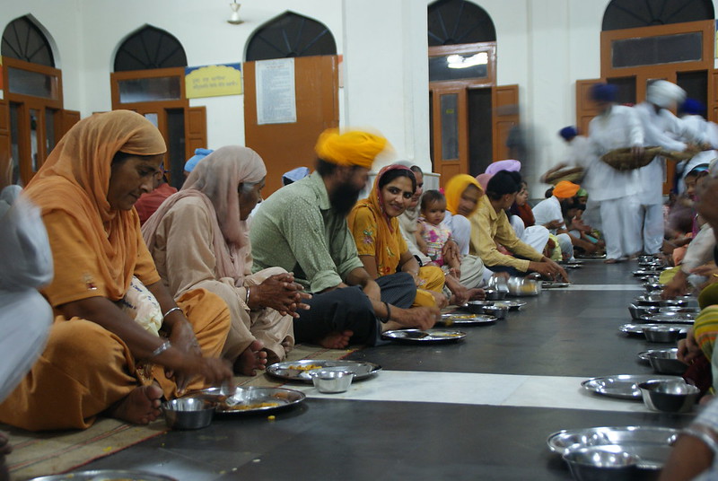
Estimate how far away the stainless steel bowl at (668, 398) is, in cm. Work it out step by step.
Edge pixels: (640, 393), (699, 393)
Actual size ≈ 15.6 cm
Size in the image = 699 - 640 = 59 px
Focal length ≈ 790 px
Distance from the camera = focal length · actual size / size in the image = 790 · 15.6 / 59 = 208.9 cm
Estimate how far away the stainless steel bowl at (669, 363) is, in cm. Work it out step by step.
Edge pixels: (648, 363), (685, 363)
Actual size ≈ 12.2 cm
Size in the image = 685 - 648 = 37 px
Distance from the camera = focal length · actual size / size in the image = 790 · 12.2 / 37 = 260.5 cm
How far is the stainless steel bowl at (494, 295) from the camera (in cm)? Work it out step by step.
Edge pixels: (485, 294), (505, 295)
Actual size ≈ 13.2 cm
Size in the image = √((505 - 485)² + (295 - 294)²) = 20 px
Distance from the camera = focal length · actual size / size in the image = 790 · 13.2 / 20 = 521.4 cm
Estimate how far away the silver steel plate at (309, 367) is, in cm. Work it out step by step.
Edge pixels: (265, 371), (379, 371)
Actual size ≈ 39.3 cm
Size in the image = 379 - 265 = 114 px
Distance from the camera = focal length · actual size / size in the image = 790 · 39.3 / 114 = 272.3 cm
